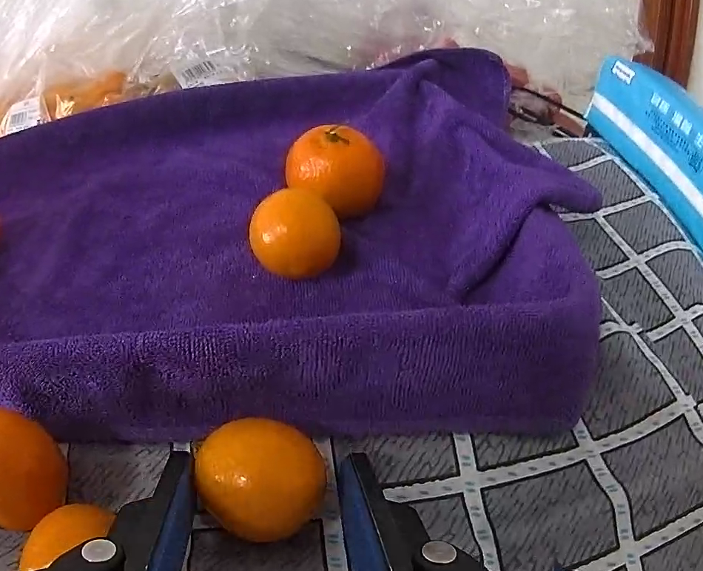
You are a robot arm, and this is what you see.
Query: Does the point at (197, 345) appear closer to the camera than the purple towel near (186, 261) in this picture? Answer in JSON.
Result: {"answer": true}
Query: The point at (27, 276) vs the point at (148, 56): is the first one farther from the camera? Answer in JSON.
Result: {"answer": false}
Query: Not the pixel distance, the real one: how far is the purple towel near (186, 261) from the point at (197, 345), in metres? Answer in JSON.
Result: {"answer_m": 0.081}
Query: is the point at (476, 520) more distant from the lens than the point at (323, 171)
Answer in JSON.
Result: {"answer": false}
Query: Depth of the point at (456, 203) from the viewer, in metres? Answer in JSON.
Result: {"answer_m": 0.195}
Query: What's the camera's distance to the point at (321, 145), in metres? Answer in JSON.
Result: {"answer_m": 0.182}
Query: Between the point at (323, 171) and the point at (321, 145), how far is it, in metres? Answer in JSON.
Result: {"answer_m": 0.012}
